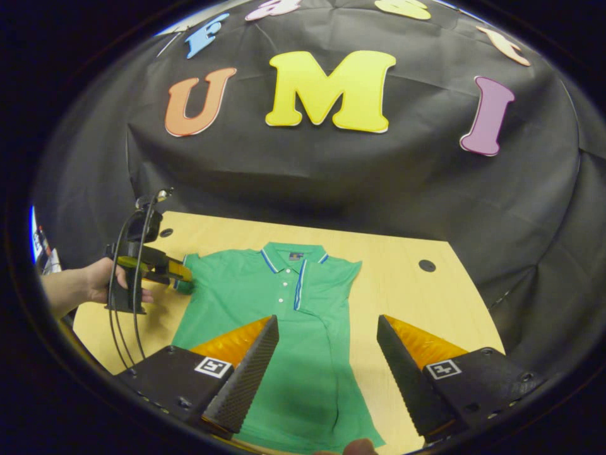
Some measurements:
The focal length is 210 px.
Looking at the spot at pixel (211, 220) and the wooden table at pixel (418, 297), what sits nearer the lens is the wooden table at pixel (418, 297).
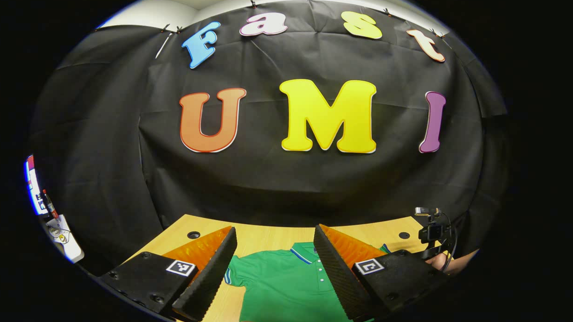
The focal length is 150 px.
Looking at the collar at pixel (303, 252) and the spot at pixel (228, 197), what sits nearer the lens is the collar at pixel (303, 252).
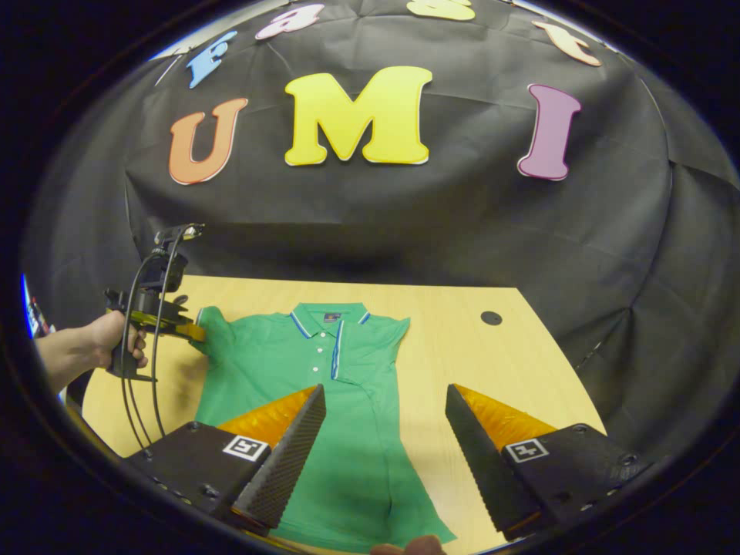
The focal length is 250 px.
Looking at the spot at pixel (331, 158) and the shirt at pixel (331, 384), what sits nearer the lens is the shirt at pixel (331, 384).
